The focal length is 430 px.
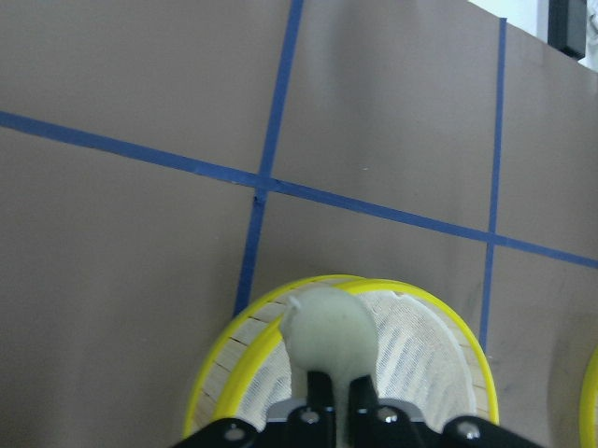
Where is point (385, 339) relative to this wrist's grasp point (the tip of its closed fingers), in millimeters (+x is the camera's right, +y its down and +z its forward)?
(51, 30, 169)

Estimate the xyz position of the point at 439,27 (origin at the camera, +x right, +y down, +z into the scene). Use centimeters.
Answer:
(13.2, -19.0, 41.9)

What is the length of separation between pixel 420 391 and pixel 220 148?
243 millimetres

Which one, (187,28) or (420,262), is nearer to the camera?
(187,28)

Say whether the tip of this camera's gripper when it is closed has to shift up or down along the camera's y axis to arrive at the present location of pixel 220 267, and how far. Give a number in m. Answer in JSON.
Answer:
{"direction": "up", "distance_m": 0.027}

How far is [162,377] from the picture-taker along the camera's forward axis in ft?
0.93

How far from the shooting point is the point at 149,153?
0.29m

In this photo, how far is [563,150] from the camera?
488 millimetres

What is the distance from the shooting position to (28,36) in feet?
0.87

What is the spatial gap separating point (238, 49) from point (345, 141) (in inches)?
4.33

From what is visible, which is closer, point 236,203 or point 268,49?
point 236,203

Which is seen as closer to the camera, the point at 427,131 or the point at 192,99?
the point at 192,99

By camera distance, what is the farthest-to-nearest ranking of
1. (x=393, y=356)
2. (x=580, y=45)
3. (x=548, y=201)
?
1. (x=580, y=45)
2. (x=548, y=201)
3. (x=393, y=356)

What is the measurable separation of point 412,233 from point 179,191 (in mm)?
203

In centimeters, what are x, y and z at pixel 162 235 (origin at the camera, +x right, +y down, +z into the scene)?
(-9.5, 0.8, 29.0)

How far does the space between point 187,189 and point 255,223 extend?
0.179ft

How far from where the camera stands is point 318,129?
1.148 ft

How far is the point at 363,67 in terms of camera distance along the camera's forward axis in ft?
1.23

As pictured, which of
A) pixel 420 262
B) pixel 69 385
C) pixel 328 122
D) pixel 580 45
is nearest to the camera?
pixel 69 385

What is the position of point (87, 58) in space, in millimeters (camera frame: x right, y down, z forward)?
(-140, -107, 279)

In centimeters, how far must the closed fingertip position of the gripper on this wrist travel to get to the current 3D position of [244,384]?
9.8

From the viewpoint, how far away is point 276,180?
33.0cm

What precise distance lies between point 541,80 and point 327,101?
28.2cm

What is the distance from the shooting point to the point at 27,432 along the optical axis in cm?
24.8

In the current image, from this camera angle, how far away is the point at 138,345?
0.28 metres

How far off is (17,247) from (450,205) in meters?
0.34

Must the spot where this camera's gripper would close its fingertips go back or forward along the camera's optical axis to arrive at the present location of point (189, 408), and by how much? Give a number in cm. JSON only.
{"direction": "forward", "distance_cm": 12.2}
